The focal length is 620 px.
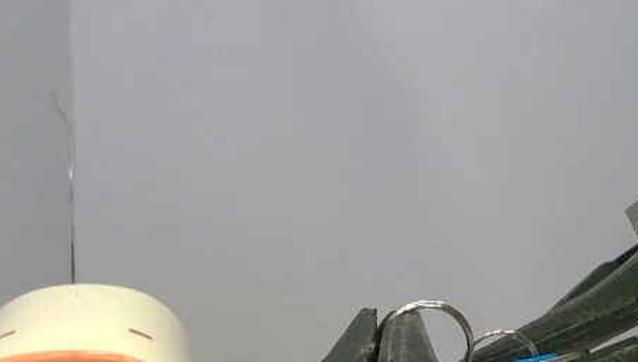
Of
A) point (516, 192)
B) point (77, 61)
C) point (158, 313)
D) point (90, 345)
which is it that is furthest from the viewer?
point (77, 61)

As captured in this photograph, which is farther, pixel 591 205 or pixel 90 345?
pixel 591 205

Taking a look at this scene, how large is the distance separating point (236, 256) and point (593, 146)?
0.49m

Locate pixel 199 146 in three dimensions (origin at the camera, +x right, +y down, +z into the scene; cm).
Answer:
(-15.4, -4.3, 85.7)

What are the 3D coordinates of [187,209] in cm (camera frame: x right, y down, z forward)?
(-17.5, 4.1, 87.9)

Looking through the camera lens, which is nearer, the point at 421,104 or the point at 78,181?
the point at 421,104

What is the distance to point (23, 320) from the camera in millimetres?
611

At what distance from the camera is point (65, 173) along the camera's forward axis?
91.9 cm

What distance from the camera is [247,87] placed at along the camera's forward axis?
2.691 ft

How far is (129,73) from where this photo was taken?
34.23 inches

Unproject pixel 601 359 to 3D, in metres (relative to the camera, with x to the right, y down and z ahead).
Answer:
(0.069, 0.043, 0.138)

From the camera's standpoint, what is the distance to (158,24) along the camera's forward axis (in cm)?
84.4

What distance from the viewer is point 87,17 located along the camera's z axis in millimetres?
873

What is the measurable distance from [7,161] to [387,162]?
46.6 cm

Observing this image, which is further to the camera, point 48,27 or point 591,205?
point 48,27

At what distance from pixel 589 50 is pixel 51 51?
66.9 cm

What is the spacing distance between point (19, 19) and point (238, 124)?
0.28 meters

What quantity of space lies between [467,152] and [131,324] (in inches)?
16.67

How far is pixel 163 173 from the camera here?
881mm

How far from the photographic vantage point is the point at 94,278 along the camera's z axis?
949 mm

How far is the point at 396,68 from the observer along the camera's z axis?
0.76m

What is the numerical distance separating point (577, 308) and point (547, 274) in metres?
0.64

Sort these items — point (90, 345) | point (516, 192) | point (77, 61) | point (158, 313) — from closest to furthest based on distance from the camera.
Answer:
point (90, 345), point (158, 313), point (516, 192), point (77, 61)
